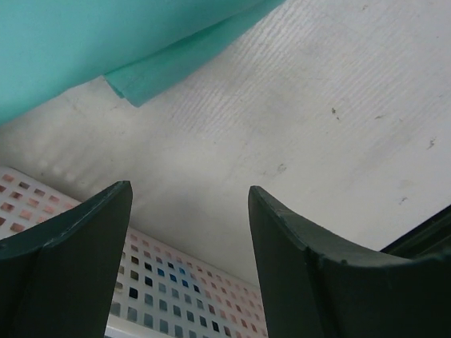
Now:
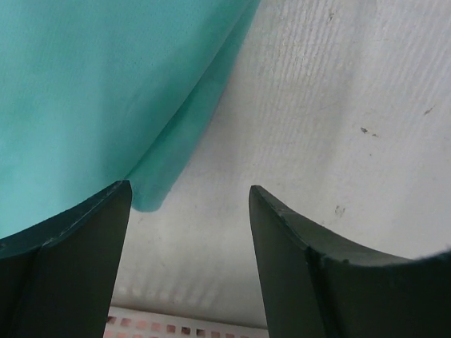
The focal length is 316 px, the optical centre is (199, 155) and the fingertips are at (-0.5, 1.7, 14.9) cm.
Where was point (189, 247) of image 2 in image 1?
[145, 152]
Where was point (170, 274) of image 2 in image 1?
[114, 172]
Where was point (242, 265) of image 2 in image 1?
[181, 187]
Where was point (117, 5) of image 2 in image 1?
out of view
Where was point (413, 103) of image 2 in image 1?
[374, 106]
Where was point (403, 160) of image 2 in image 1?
[344, 147]
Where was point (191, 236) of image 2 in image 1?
[152, 143]
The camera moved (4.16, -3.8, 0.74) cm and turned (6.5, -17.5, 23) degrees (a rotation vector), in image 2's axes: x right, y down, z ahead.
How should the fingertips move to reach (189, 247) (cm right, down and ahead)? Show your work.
Same point in image 1: (145, 152)
Lens distortion: small
Corrected for the turn = (145, 152) rotated by (-6.5, 17.5, -23) degrees = (250, 189)
Shift in x = 250 - 189 = 61 px
Pixels from centre = 250 - 199 = 51 px
Depth = (focal length * move right - pixels from centre * move ahead) / shift = (316 * 4.16 - 51 * 0.74) / 61 = (1314.56 - 37.74) / 61 = 1276.82 / 61 = 20.9 cm
Right of the camera = (x - centre x) * depth / focal length = (189 - 199) * 20.9 / 316 = -0.7 cm
Down from the camera = (y - centre y) * depth / focal length = (247 - 155) * 20.9 / 316 = 6.1 cm
From the fingertips = (right, down, depth) - fingertips = (-0.7, 6.1, 20.9) - (-0.5, 1.7, 14.9) = (-0.2, 4.4, 6.0) cm
Is that point where the fingertips would close? no
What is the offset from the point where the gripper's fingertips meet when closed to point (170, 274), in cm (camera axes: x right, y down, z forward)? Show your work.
Same point in image 1: (114, 172)
Lens distortion: small
Corrected for the turn = (114, 172) rotated by (-6.5, 17.5, -23) degrees = (230, 219)
Shift in x = 230 - 170 = 60 px
Pixels from centre = 230 - 199 = 31 px
Depth = (focal length * move right - pixels from centre * move ahead) / shift = (316 * 4.16 - 31 * 0.74) / 60 = (1314.56 - 22.94) / 60 = 1291.62 / 60 = 21.5 cm
Right of the camera = (x - centre x) * depth / focal length = (170 - 199) * 21.5 / 316 = -2.0 cm
Down from the camera = (y - centre y) * depth / focal length = (274 - 155) * 21.5 / 316 = 8.1 cm
From the fingertips = (right, down, depth) - fingertips = (-2.0, 8.1, 21.5) - (-0.5, 1.7, 14.9) = (-1.5, 6.4, 6.6) cm
Is that point where the fingertips would close? no
